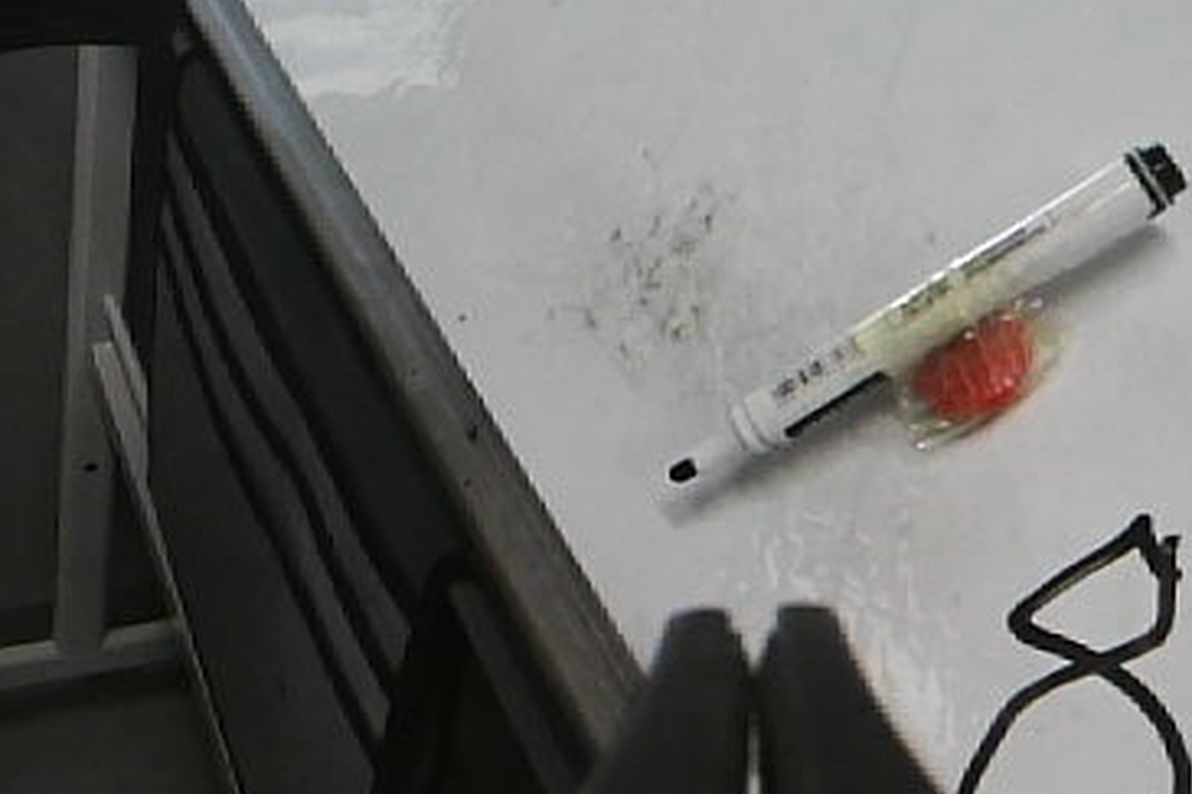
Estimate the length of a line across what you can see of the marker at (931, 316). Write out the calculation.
Physical size ≈ 14.1 cm
Edges: (671, 479), (1173, 165)
Size in pixels = √((1173 − 671)² + (479 − 165)²) = 592 px
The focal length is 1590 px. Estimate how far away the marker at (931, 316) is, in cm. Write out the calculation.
Depth = focal length × physical size / size in pixels = 1590 × 14.1 / 592 = 37.9 cm
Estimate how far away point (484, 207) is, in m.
0.495
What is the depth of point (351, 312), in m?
0.493
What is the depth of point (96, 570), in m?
1.208
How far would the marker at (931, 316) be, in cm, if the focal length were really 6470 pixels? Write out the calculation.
Depth = focal length × physical size / size in pixels = 6470 × 14.1 / 592 = 154.1 cm
